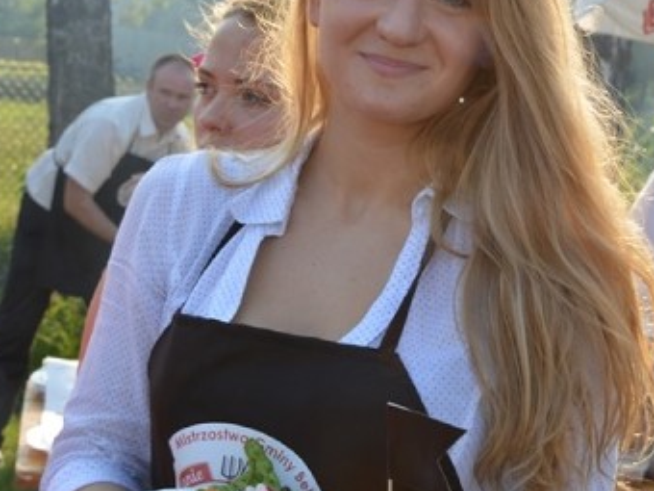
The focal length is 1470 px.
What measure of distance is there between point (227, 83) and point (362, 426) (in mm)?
1423

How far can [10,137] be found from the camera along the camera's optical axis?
16406 millimetres

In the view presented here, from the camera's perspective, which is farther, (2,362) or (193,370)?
(2,362)

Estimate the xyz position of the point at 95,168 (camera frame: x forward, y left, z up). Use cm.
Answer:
(722, 112, 37)

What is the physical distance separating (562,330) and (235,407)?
1.37ft

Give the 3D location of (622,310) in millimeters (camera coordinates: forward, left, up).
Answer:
(1873, -380, -84)

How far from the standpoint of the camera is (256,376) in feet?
5.96

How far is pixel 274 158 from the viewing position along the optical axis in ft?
6.73

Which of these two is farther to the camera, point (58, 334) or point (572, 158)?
point (58, 334)

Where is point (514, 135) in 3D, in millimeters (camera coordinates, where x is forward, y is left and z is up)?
(1880, -240, 140)

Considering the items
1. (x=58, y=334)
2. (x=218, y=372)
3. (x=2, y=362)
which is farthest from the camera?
(x=58, y=334)

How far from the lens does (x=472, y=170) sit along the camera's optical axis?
1.91m

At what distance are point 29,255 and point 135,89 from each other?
538 inches

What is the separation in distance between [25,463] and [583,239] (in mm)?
2467

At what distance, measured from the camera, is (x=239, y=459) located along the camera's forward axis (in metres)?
1.82

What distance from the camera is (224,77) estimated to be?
121 inches

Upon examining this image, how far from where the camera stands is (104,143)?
724cm

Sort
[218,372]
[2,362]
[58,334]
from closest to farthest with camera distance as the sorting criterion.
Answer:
[218,372]
[2,362]
[58,334]

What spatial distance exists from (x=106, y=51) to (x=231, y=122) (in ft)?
24.5

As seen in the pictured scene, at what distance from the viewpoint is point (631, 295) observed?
6.23ft

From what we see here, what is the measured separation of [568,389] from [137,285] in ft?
1.92

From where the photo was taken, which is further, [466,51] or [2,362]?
[2,362]

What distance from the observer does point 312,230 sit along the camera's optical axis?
1988mm
